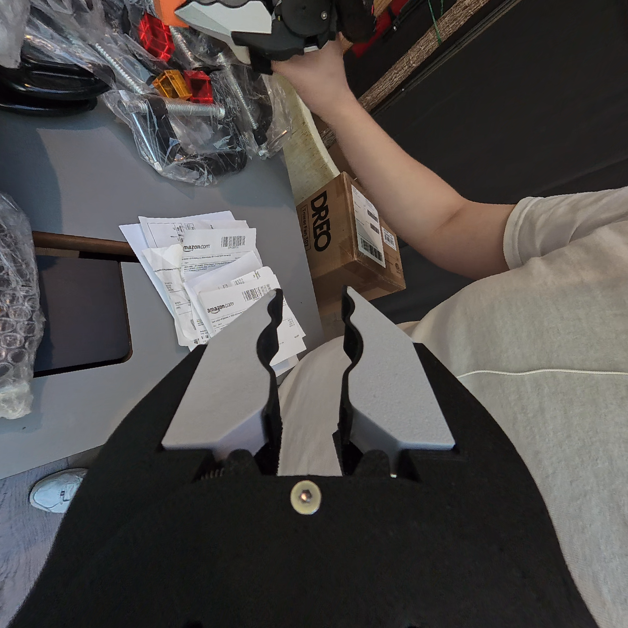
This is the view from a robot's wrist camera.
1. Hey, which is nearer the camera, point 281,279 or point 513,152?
Point 281,279
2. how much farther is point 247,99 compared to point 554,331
16.0 cm
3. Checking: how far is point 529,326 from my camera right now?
21.9 cm
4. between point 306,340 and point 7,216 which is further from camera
Point 306,340
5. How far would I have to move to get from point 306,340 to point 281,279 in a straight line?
10.2 cm
